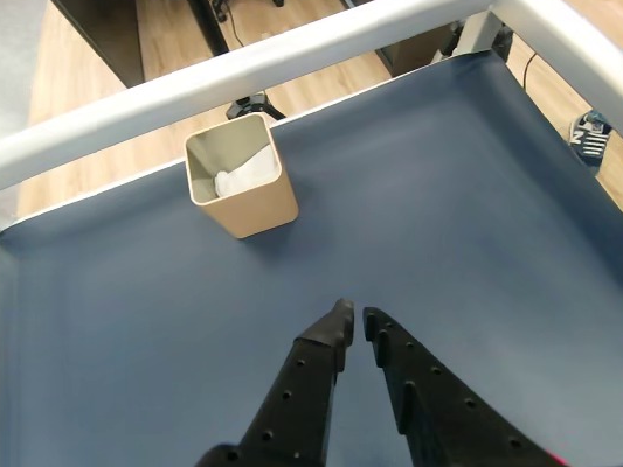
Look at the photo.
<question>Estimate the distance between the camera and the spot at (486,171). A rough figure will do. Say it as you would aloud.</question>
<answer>twenty-four centimetres</answer>
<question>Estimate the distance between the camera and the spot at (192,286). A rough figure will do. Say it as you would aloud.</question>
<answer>twenty-four centimetres</answer>
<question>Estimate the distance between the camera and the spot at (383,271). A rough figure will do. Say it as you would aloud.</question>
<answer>twenty-three centimetres</answer>
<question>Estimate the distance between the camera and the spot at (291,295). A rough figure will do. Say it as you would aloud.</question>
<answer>twenty-three centimetres</answer>
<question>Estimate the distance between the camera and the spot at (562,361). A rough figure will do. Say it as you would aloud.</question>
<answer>nineteen centimetres</answer>
